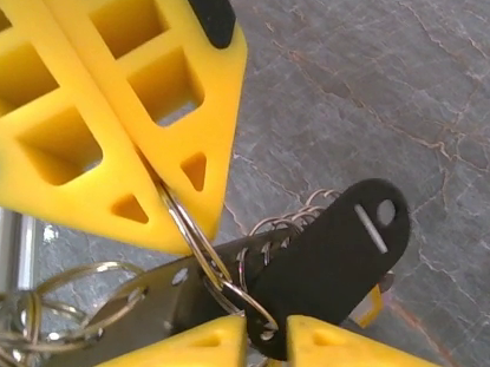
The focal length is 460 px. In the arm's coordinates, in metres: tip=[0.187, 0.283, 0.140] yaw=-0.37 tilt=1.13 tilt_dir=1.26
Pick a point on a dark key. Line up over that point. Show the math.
Dark key: at (340, 251)
Spot straight below the gripper: (271, 344)
Gap right in the picture ≈ 0.016 m
Gap up in the picture ≈ 0.019 m
Picture right, in the arm's axes = (cos(yaw), sin(yaw)) = (cos(-0.37), sin(-0.37)) = (0.932, -0.362)
Picture up, in the arm's axes = (-sin(yaw), cos(yaw)) = (0.362, 0.932)
Move = gap right × picture right + gap up × picture up = 0.016 × (0.932, -0.362) + 0.019 × (0.362, 0.932) = (0.022, 0.012) m
New position = tip + move = (0.187, 0.283) + (0.022, 0.012) = (0.209, 0.295) m
Distance to move = √(0.022² + 0.012²) = 0.025 m
Lined up already (within 0.02 m)? 0.025 ≥ 0.02, so no
